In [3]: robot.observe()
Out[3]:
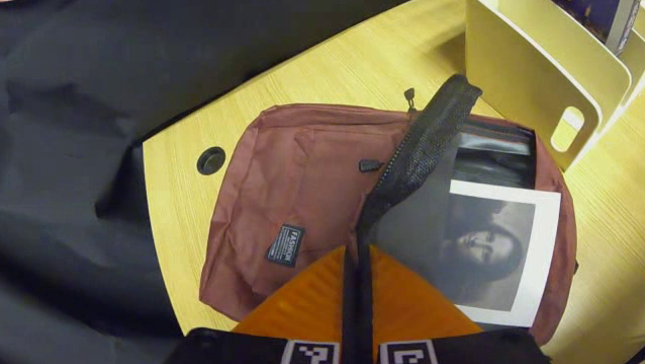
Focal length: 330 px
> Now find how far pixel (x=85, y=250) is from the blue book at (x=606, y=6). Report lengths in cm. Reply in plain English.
I'd say 85.6 centimetres.
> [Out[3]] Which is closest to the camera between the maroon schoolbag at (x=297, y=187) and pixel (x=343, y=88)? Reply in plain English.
The maroon schoolbag at (x=297, y=187) is nearer the lens.
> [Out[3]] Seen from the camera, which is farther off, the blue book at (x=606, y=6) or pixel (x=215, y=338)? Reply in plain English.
the blue book at (x=606, y=6)
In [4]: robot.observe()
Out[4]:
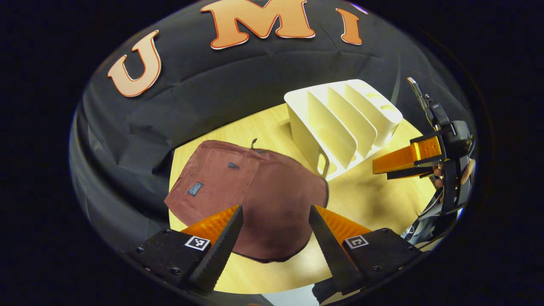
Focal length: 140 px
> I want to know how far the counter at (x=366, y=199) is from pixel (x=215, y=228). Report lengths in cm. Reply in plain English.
~38.8 centimetres
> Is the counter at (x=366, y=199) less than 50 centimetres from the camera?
Yes.
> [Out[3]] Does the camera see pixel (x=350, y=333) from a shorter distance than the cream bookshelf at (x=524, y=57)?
Yes.
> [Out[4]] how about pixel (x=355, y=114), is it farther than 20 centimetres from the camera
Yes.
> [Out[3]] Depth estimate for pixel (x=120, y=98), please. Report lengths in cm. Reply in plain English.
Approximately 45.3 centimetres.
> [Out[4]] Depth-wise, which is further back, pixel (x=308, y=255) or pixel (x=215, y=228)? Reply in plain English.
That's pixel (x=308, y=255).
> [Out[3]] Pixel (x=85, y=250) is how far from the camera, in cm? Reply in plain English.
Maybe 45.3 centimetres.
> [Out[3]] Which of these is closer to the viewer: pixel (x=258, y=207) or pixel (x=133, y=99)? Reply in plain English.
Looks like pixel (x=258, y=207).
